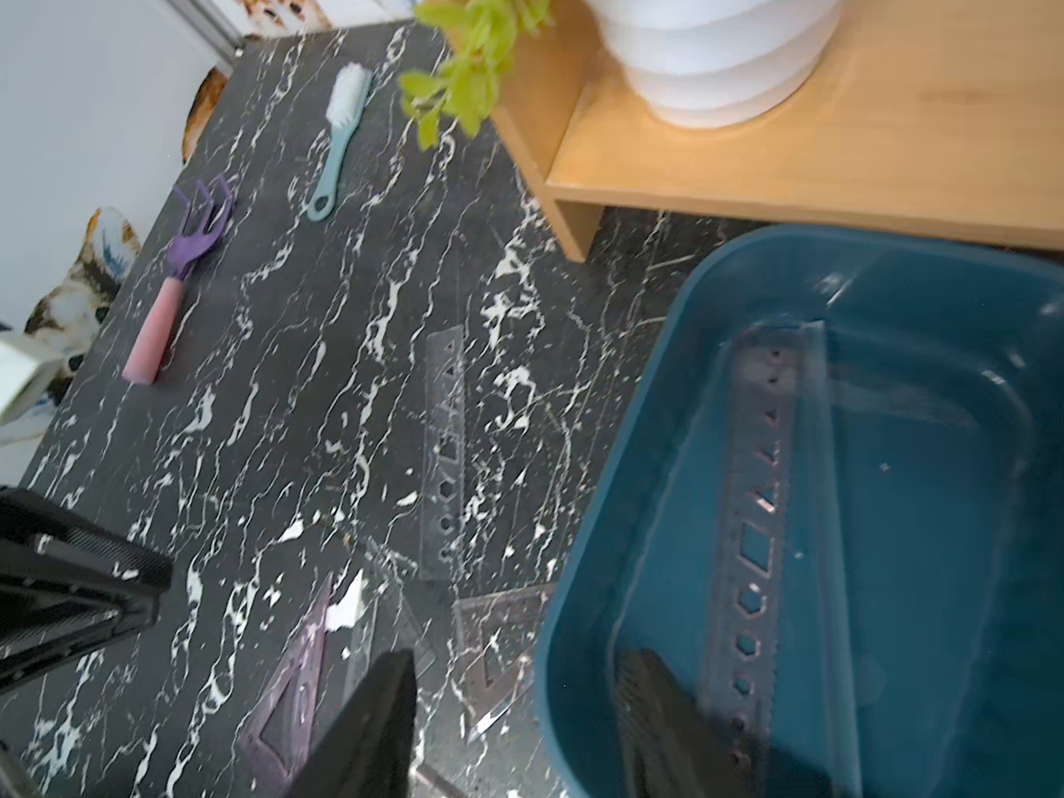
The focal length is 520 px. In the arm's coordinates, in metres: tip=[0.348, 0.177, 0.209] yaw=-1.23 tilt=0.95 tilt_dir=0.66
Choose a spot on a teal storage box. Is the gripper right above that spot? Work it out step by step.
Teal storage box: at (1008, 521)
Where the gripper would land: (679, 646)
Error right in the image ≈ 0.141 m
Error up in the image ≈ 0.048 m
Image right, in the arm's axes = (cos(yaw), sin(yaw)) = (cos(-1.23), sin(-1.23)) = (0.334, -0.942)
Image up, in the arm's axes = (-sin(yaw), cos(yaw)) = (0.942, 0.334)
Move = error right · image right + error up · image up = 0.141 · (0.334, -0.942) + 0.048 · (0.942, 0.334) = (0.092, -0.117) m
Target = tip + move = (0.348, 0.177) + (0.092, -0.117) = (0.440, 0.060) m
Length of the move = √(0.092² + (-0.117)²) = 0.149 m
Lined up (within 0.02 m)? 0.149 ≥ 0.02, so no
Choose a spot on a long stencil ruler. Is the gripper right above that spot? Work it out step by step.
Long stencil ruler: at (758, 521)
Where the gripper would land: (679, 646)
Error right in the image ≈ 0.046 m
Error up in the image ≈ 0.054 m
Image right, in the arm's axes = (cos(yaw), sin(yaw)) = (cos(-1.23), sin(-1.23)) = (0.334, -0.942)
Image up, in the arm's axes = (-sin(yaw), cos(yaw)) = (0.942, 0.334)
Move = error right · image right + error up · image up = 0.046 · (0.334, -0.942) + 0.054 · (0.942, 0.334) = (0.066, -0.025) m
Target = tip + move = (0.348, 0.177) + (0.066, -0.025) = (0.414, 0.152) m
Length of the move = √(0.066² + (-0.025)²) = 0.071 m
Lined up (within 0.02 m)? 0.071 ≥ 0.02, so no
